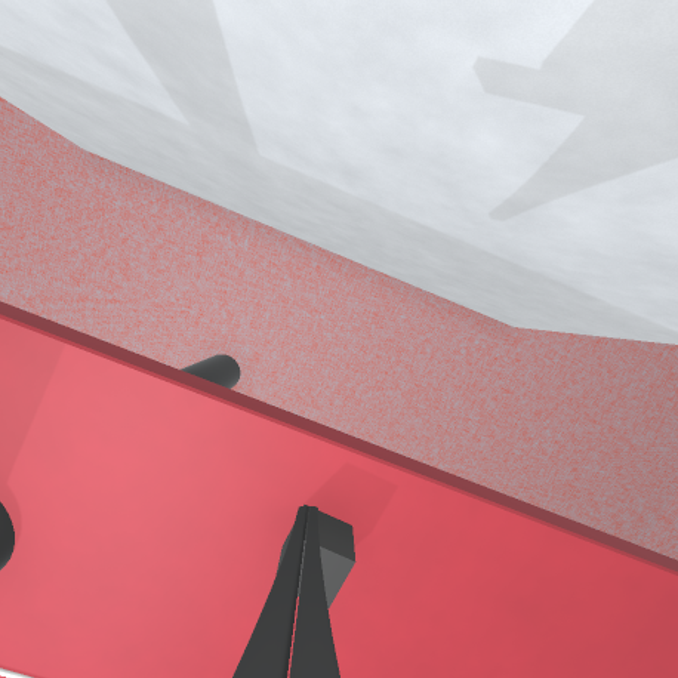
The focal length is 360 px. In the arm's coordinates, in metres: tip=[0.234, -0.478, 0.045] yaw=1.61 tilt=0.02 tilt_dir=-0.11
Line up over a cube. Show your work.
Cube: at (332, 552)
Spot straight below the gripper: (316, 448)
Gap right in the picture ≈ 0.012 m
Gap up in the picture ≈ -0.052 m
Picture right, in the arm's axes = (cos(yaw), sin(yaw)) = (cos(1.61), sin(1.61)) = (-0.039, 0.999)
Picture up, in the arm's axes = (-sin(yaw), cos(yaw)) = (-0.999, -0.039)
Move = gap right · picture right + gap up · picture up = 0.012 · (-0.039, 0.999) + (-0.052) · (-0.999, -0.039) = (0.051, 0.014) m
Target = tip + move = (0.234, -0.478) + (0.051, 0.014) = (0.285, -0.464) m
Length of the move = √(0.051² + 0.014²) = 0.053 m
Lined up already (within 0.02 m)? 0.053 ≥ 0.02, so no
